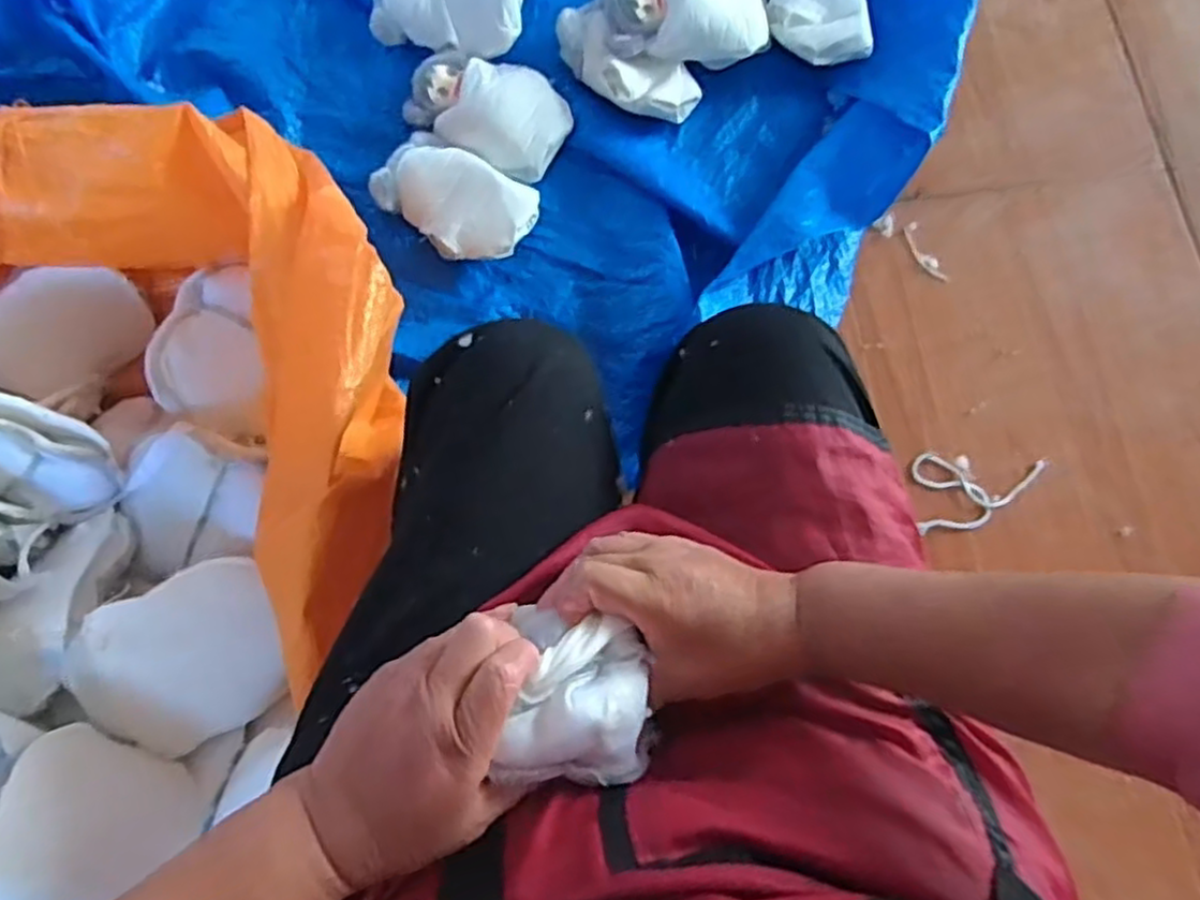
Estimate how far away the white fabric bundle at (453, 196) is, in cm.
87.0
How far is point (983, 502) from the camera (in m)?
0.843
